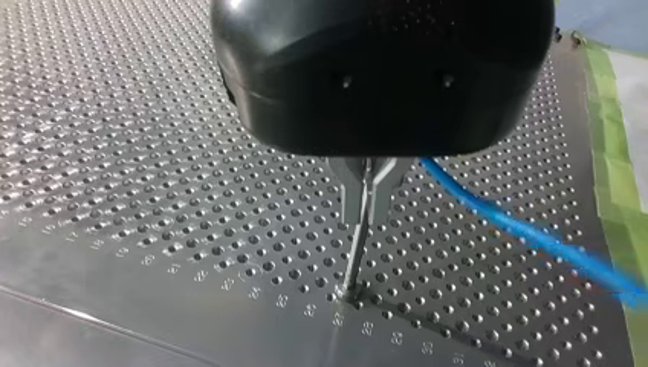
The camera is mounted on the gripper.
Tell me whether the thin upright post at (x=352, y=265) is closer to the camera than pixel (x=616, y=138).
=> Yes.
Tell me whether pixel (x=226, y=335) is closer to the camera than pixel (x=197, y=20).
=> Yes.
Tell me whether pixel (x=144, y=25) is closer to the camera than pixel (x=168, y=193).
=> No.
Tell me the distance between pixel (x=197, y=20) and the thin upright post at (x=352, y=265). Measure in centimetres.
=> Best guess: 48.1 centimetres.
